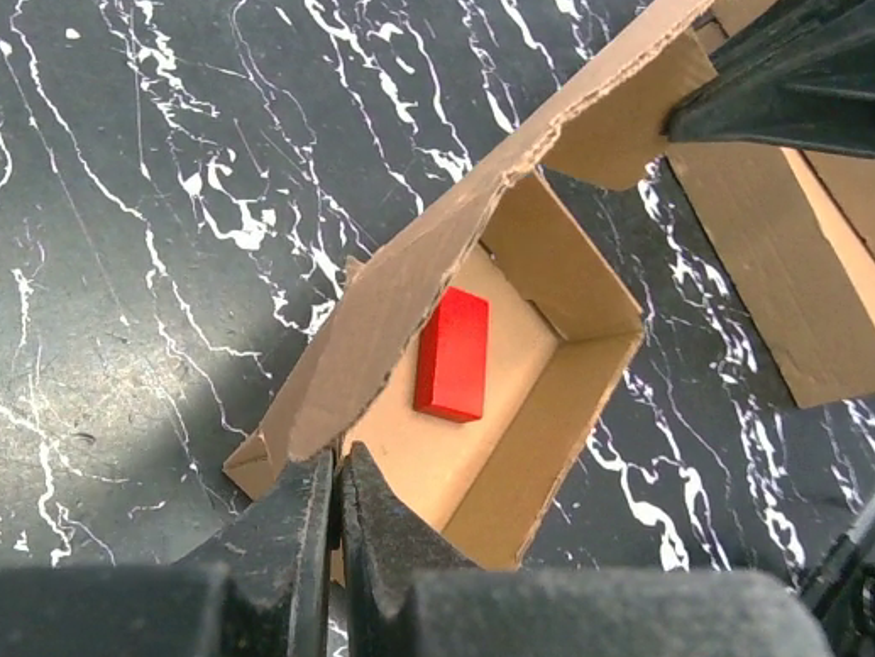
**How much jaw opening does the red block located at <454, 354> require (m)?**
About 0.03 m.

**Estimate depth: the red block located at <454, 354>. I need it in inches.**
About 12 in.

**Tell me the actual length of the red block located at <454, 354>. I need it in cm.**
About 6 cm.

